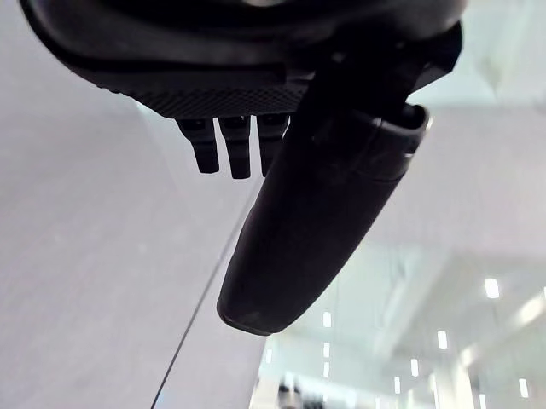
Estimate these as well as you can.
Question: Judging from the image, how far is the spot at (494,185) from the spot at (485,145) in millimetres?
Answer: 114 mm.

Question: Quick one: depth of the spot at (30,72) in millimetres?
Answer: 211 mm.

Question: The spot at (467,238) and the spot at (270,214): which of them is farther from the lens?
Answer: The spot at (467,238).

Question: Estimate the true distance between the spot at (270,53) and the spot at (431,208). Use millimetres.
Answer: 791 mm.

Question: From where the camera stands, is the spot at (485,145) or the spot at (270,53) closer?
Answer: The spot at (270,53).

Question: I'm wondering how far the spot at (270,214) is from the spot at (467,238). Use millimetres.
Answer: 842 mm.

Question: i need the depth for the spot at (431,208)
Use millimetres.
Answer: 723 mm.

